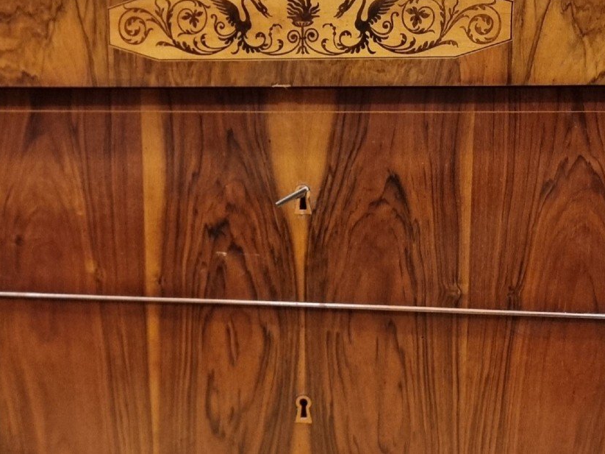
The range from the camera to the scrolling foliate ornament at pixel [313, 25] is 71 centimeters.
